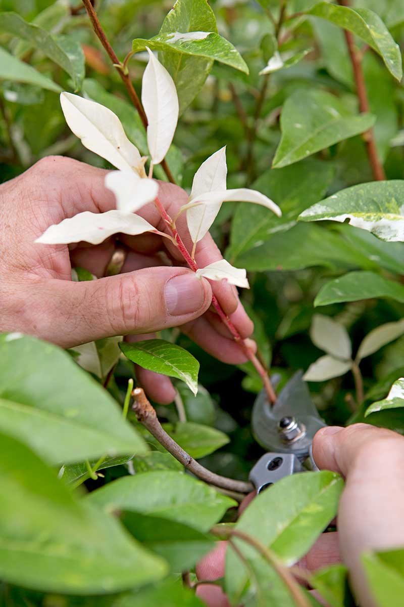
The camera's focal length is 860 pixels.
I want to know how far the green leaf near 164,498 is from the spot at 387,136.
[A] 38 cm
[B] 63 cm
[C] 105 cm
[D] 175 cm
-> A
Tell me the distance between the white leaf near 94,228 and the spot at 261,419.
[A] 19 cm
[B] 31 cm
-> A
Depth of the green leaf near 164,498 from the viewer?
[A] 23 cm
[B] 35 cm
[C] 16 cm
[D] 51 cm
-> B
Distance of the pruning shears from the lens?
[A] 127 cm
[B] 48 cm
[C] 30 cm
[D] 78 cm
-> B
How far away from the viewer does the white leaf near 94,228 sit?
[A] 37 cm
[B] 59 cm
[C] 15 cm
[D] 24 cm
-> A
